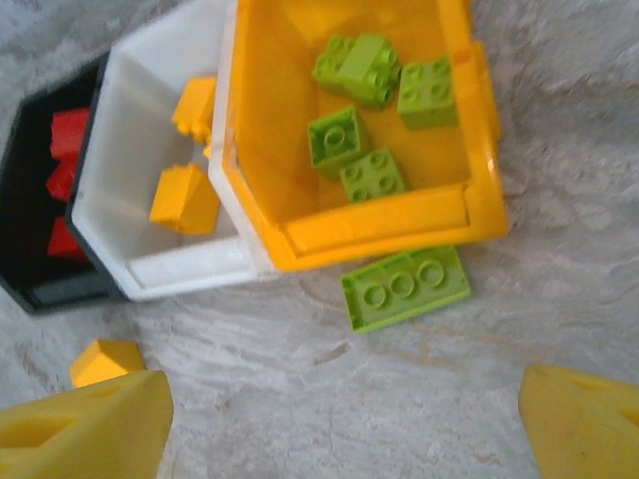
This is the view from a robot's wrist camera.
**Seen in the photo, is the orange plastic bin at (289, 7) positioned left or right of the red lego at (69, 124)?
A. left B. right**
B.

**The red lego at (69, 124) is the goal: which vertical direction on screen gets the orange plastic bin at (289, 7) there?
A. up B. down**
B.

